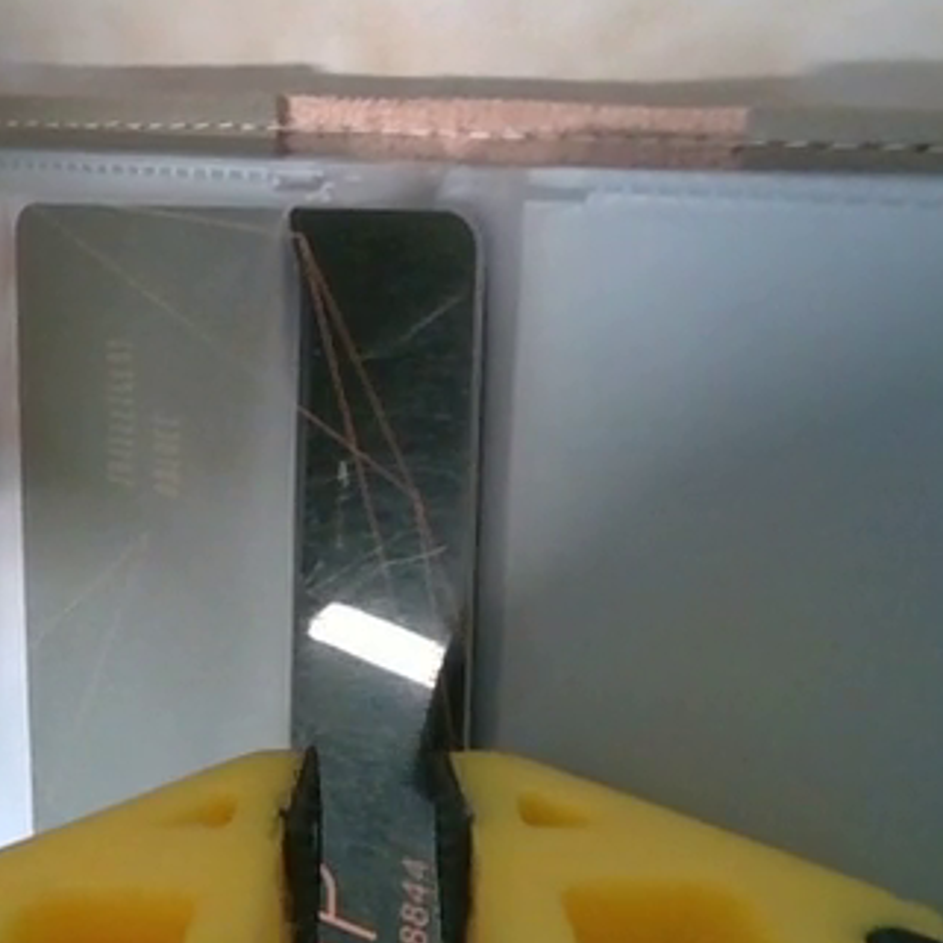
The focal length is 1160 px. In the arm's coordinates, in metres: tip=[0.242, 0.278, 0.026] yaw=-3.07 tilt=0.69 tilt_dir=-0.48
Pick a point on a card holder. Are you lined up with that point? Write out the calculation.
Card holder: pixel (897, 521)
Where the gripper would land if lowered straight down: (424, 777)
Gap right in the picture: about 0.036 m
Gap up in the picture: about 0.026 m
Picture right, in the arm's axes = (cos(yaw), sin(yaw)) = (cos(-3.07), sin(-3.07)) = (-0.997, -0.072)
Picture up, in the arm's axes = (-sin(yaw), cos(yaw)) = (0.072, -0.997)
Move = gap right * picture right + gap up * picture up = 0.036 * (-0.997, -0.072) + 0.026 * (0.072, -0.997) = (-0.034, -0.029) m
Goal = tip + move = (0.242, 0.278) + (-0.034, -0.029) = (0.208, 0.249) m
Distance to move = sqrt((-0.034)^2 + (-0.029)^2) = 0.045 m
Lined up (within 0.02 m)? 0.045 >= 0.02, so no
